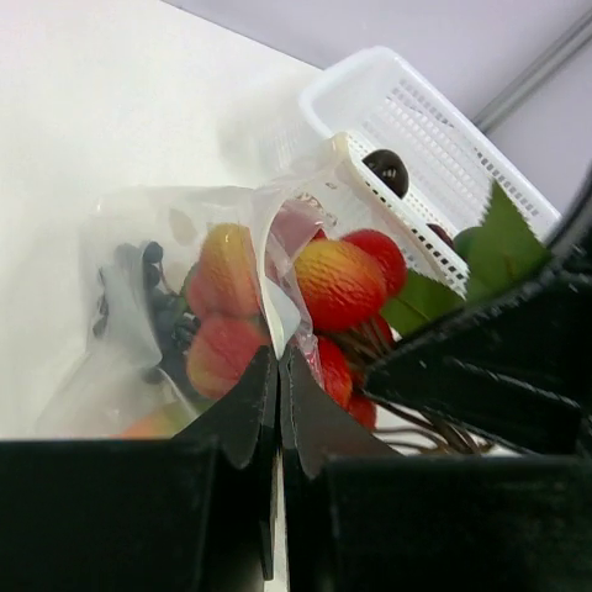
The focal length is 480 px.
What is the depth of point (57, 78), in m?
0.445
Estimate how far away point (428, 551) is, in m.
0.030
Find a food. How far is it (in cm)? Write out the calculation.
Position in the image: (339, 278)
Edge pixels: (325, 240), (357, 324)
Size in the image = sqrt((357 - 325)**2 + (324 - 240)**2) = 90 px
Actual size ~ 3.6 cm
Depth = focal length * actual size / size in the image = 480 * 3.6 / 90 = 19.2 cm
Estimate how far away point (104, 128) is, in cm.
44.4
